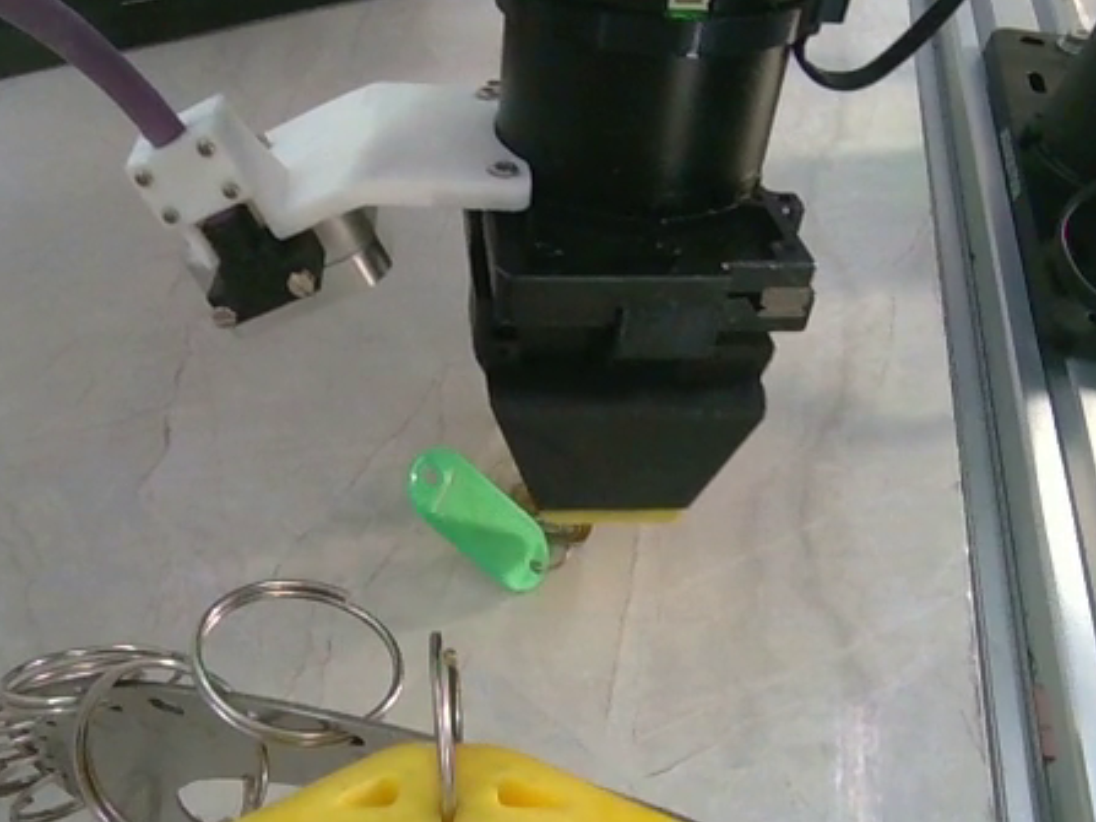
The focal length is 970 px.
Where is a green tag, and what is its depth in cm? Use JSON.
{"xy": [464, 509], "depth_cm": 23.9}
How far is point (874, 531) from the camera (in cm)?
27.5
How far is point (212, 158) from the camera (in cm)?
17.6
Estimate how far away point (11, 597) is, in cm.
25.6
